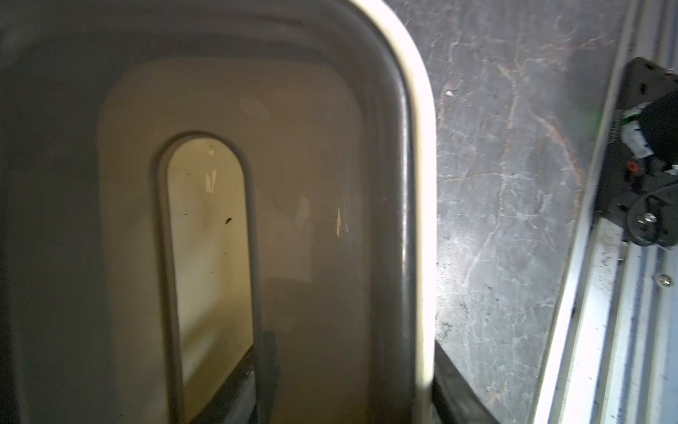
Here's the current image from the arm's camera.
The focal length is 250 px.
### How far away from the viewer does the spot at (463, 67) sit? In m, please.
0.268

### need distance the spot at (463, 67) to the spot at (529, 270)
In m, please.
0.204

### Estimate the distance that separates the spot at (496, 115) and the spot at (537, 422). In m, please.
0.249

